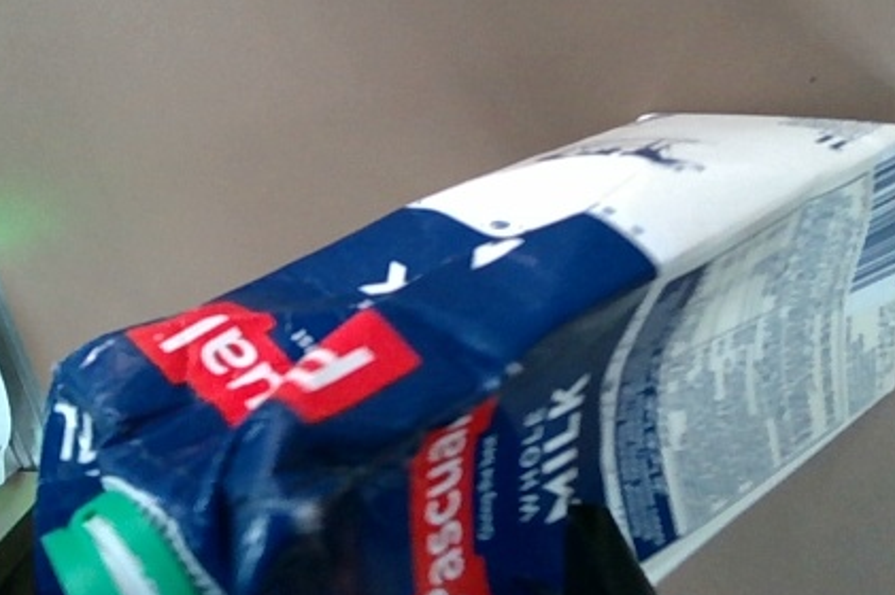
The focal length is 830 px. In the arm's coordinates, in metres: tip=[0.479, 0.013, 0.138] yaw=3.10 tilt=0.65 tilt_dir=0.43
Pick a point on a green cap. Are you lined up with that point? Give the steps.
Green cap: at (126, 593)
Going straight down, the gripper lands at: (587, 267)
Error right in the picture ≈ 0.011 m (measured in the arm's xy plane; from this camera angle, the point appears left of the landing spot)
Error up in the picture ≈ 0.038 m (measured in the arm's xy plane; from this camera angle, the point appears below the landing spot)
Picture right, in the arm's axes = (cos(yaw), sin(yaw)) = (cos(3.10), sin(3.10)) = (-0.999, 0.042)
Picture up, in the arm's axes = (-sin(yaw), cos(yaw)) = (-0.042, -0.999)
Move = error right × picture right + error up × picture up = 0.011 × (-0.999, 0.042) + 0.038 × (-0.042, -0.999) = (-0.013, -0.037) m
Target = tip + move = (0.479, 0.013) + (-0.013, -0.037) = (0.466, -0.024) m
Length of the move = √((-0.013)² + (-0.037)²) = 0.039 m
Lined up (within 0.02 m)? 0.039 ≥ 0.02, so no
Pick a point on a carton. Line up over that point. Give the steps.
Carton: at (551, 349)
Going straight down, the gripper lands at: (587, 267)
Error right in the picture ≈ 0.040 m (measured in the arm's xy plane; from this camera angle, the point appears left of the landing spot)
Error up in the picture ≈ 0.050 m (measured in the arm's xy plane; from this camera angle, the point appears below the landing spot)
Picture right, in the arm's axes = (cos(yaw), sin(yaw)) = (cos(3.10), sin(3.10)) = (-0.999, 0.042)
Picture up, in the arm's axes = (-sin(yaw), cos(yaw)) = (-0.042, -0.999)
Move = error right × picture right + error up × picture up = 0.040 × (-0.999, 0.042) + 0.050 × (-0.042, -0.999) = (-0.042, -0.048) m
Target = tip + move = (0.479, 0.013) + (-0.042, -0.048) = (0.437, -0.035) m
Length of the move = √((-0.042)² + (-0.048)²) = 0.064 m
Lined up before the move (within 0.02 m)? 0.064 ≥ 0.02, so no
